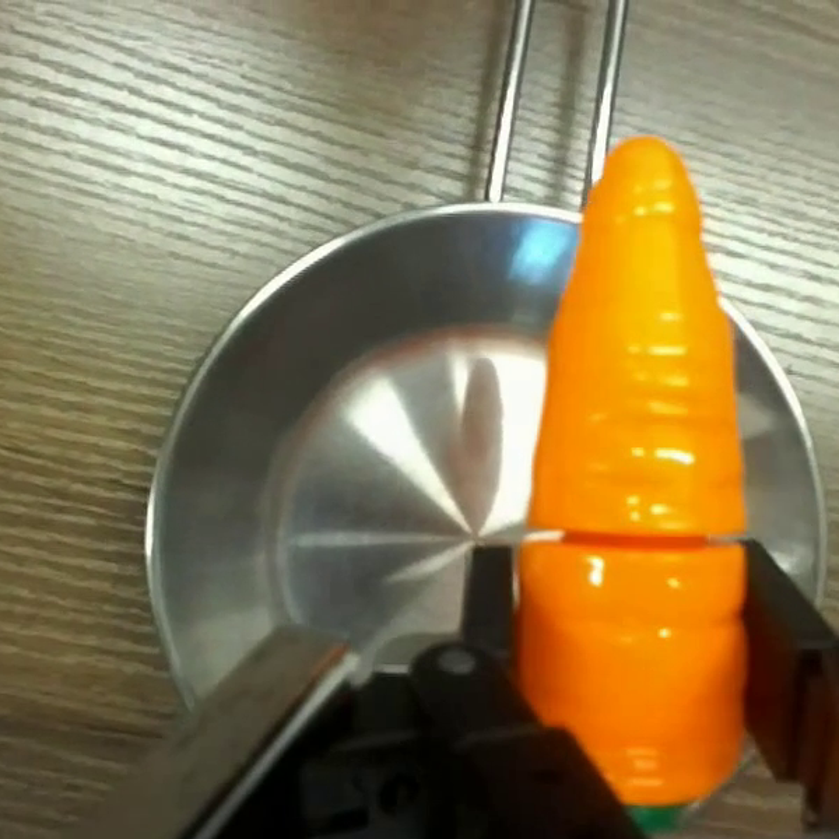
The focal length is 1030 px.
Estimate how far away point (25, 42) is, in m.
0.23
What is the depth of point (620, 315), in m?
0.15
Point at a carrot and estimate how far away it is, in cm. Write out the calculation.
Location: (638, 434)
Opposite edges: (533, 482), (743, 482)
Span in the image = 743 - 533 = 210 px
Real span: about 3.0 cm
Distance = focal length * real span / span in the image = 1030 * 3.0 / 210 = 14.7 cm
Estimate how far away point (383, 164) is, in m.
0.23
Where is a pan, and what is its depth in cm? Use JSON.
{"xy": [372, 519], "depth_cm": 23.2}
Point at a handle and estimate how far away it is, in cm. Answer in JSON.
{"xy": [604, 98], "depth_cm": 23.6}
